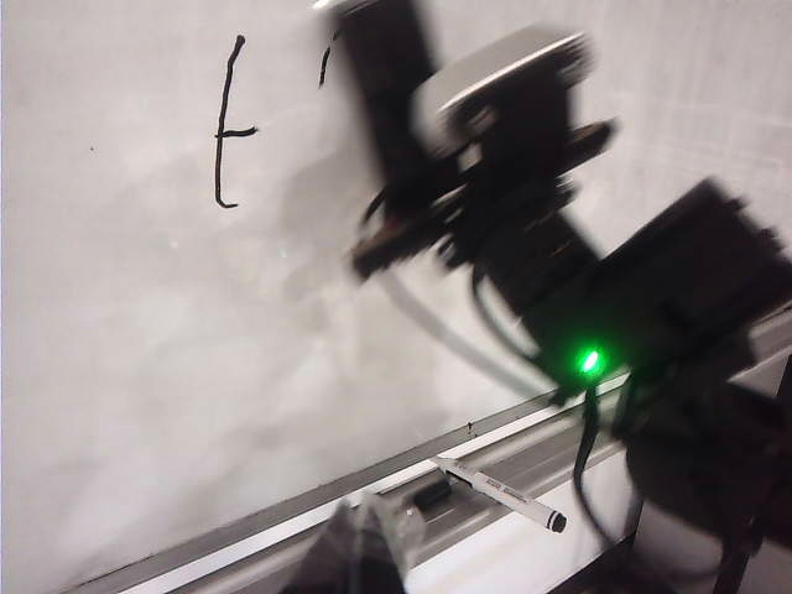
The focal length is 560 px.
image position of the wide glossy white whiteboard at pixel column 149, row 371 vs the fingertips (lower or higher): Higher.
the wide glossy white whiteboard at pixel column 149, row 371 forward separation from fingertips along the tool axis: 8.0 inches.
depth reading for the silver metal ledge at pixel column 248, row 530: 16.1 inches.
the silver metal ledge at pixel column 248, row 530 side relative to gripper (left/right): Left.
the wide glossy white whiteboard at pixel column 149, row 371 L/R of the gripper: Left.
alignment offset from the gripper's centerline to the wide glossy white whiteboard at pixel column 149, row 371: 5.7 inches left and 4.7 inches down.
